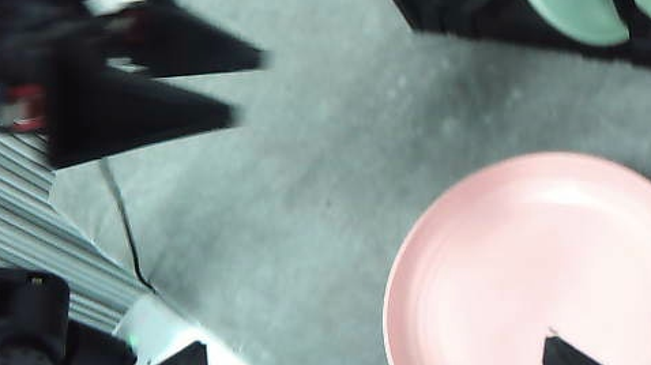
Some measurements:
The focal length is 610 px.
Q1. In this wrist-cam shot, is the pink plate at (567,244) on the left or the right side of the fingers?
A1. Right

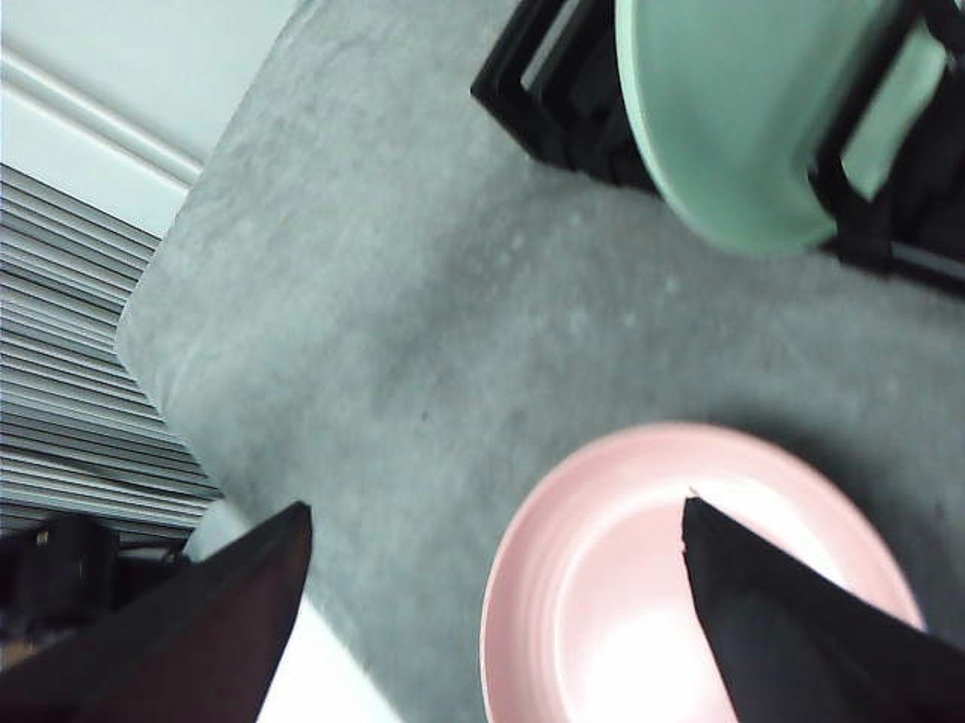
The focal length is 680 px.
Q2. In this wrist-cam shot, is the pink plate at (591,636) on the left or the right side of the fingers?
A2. Right

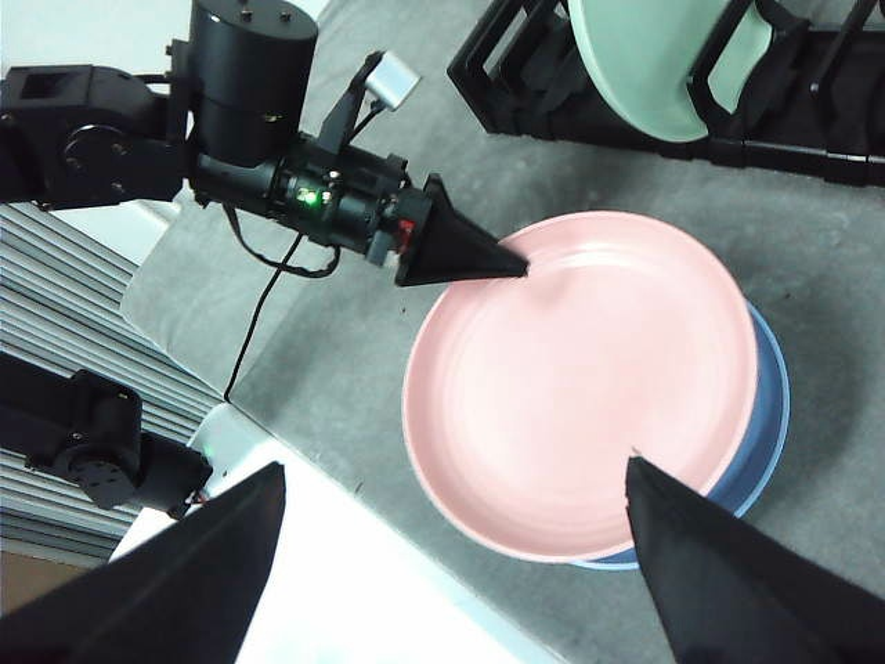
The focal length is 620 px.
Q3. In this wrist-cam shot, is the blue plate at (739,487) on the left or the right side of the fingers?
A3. Right

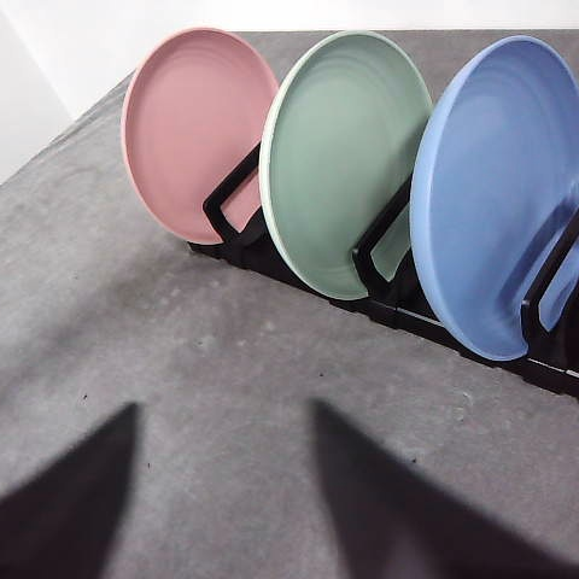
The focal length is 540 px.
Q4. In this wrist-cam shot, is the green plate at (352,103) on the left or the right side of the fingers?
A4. Right

